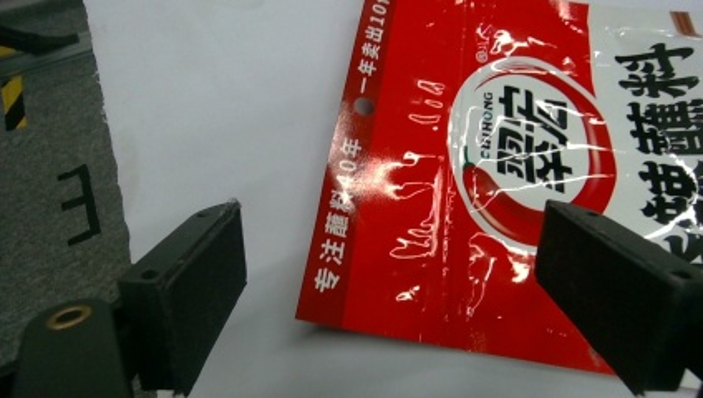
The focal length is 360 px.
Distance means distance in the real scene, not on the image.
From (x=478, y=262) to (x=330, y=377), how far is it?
6.0 cm

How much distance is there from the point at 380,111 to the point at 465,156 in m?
0.04

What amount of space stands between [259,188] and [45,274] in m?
0.83

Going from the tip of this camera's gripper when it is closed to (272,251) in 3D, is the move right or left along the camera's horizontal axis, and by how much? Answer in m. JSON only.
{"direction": "left", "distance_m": 0.038}

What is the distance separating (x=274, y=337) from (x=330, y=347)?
0.02m

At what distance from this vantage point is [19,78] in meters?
0.93

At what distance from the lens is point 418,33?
0.508ft

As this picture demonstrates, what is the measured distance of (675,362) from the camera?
0.209ft

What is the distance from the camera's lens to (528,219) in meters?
0.13

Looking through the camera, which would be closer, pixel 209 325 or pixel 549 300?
pixel 209 325

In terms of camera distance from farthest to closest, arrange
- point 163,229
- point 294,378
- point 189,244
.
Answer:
point 163,229 → point 294,378 → point 189,244

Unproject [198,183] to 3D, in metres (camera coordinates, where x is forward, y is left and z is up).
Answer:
(0.139, 0.060, 0.006)

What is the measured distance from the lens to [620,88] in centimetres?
14.9

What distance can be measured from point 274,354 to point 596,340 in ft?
0.28

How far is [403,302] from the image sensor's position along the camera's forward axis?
11.3cm

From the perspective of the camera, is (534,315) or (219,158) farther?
(219,158)

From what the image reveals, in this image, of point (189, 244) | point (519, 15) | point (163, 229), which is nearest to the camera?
point (189, 244)

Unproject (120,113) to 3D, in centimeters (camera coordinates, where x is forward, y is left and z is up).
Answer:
(15.5, 10.0, 3.7)

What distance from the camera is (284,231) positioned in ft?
0.43

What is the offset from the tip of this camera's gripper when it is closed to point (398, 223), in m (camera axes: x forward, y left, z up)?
(0.009, -0.006, -0.001)

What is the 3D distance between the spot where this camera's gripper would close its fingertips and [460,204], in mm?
32

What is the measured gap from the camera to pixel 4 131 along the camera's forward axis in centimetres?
85.7

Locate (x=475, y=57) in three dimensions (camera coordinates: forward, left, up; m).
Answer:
(0.154, -0.053, 0.061)

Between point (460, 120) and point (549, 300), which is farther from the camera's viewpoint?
point (460, 120)

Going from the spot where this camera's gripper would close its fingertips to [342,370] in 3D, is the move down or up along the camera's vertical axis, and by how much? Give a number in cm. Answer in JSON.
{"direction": "down", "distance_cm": 4.5}

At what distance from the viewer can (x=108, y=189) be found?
0.79 meters

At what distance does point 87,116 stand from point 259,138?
962 millimetres
